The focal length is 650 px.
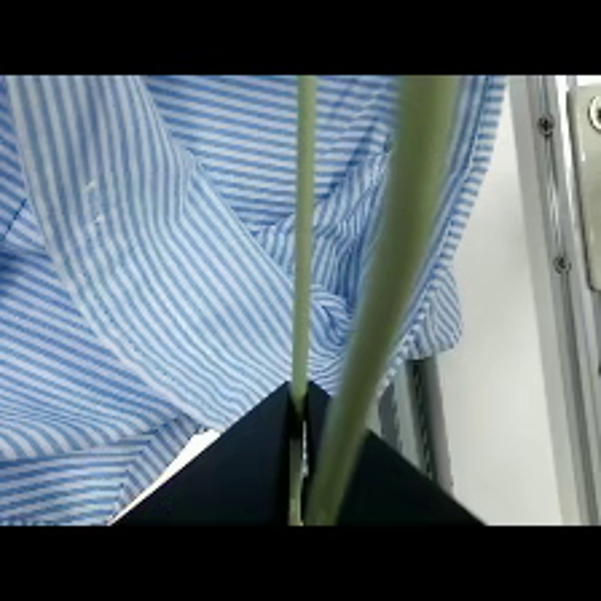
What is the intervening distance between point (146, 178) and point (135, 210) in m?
0.011

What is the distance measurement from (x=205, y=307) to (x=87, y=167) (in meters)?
0.064

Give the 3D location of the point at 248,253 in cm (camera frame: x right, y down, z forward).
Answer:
(-1.1, -2.1, 23.2)

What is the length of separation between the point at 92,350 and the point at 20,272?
34 mm

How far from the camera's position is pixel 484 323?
309 mm

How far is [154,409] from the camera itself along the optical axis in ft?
0.728

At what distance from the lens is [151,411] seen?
0.221 m

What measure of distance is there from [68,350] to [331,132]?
0.393ft

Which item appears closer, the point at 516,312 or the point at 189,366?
the point at 189,366

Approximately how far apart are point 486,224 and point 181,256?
15.9cm

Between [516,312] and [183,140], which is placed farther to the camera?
[516,312]

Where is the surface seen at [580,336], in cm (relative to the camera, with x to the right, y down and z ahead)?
(14.9, 1.3, 31.9)

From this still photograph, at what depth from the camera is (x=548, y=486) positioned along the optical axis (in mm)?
323

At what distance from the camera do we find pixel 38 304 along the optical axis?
0.210 metres

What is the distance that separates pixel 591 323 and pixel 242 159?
0.198 m

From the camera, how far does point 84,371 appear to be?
0.214m

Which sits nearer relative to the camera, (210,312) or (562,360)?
(210,312)

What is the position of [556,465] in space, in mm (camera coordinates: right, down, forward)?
(139, 78, 324)

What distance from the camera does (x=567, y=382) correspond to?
0.322 m

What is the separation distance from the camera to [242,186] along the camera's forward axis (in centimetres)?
23.1

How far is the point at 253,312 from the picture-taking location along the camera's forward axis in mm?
235
